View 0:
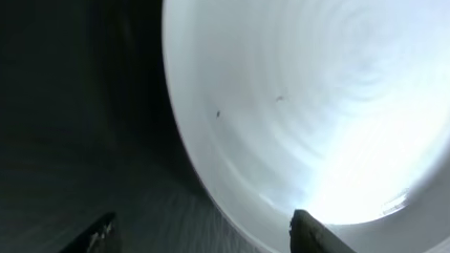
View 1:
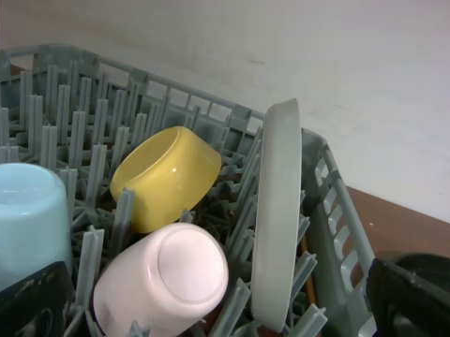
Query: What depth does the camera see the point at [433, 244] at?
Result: Close to 53.6cm.
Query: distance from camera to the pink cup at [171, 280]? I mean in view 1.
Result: 16.7cm from the camera.
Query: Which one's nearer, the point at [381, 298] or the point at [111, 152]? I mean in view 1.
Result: I'd say the point at [381, 298].
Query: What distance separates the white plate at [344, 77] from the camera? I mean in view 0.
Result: It's roughly 15.4cm from the lens.
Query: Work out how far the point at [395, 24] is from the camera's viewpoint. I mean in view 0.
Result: 16.0cm, roughly.
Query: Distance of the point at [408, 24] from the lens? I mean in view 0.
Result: Roughly 16.3cm.
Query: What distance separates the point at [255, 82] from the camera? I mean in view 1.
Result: 57.9cm from the camera.
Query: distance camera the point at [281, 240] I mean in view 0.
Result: Its depth is about 14.1cm.
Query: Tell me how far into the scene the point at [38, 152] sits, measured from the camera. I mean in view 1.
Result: 36.6cm, roughly.
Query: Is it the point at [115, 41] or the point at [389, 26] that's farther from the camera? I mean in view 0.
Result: The point at [389, 26] is further away.
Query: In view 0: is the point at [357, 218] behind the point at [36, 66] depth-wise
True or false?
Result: True.
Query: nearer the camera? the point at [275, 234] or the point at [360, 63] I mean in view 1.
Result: The point at [275, 234] is in front.
